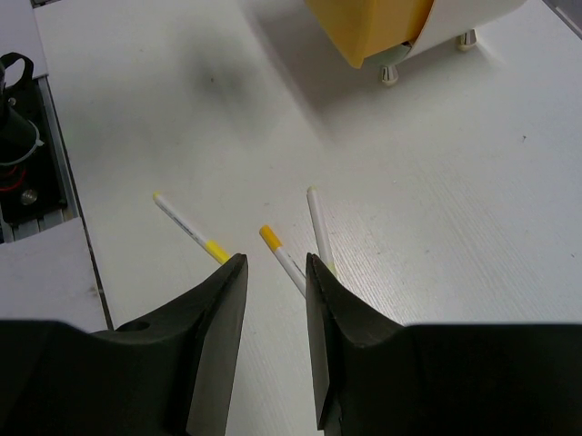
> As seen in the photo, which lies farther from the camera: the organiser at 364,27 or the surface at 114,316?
the surface at 114,316
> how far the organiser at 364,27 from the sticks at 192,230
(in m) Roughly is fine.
0.27 meters
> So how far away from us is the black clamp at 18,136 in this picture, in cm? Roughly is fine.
41 centimeters
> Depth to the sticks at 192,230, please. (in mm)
402 millimeters
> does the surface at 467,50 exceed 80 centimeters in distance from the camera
nope
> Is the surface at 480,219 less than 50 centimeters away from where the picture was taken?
yep
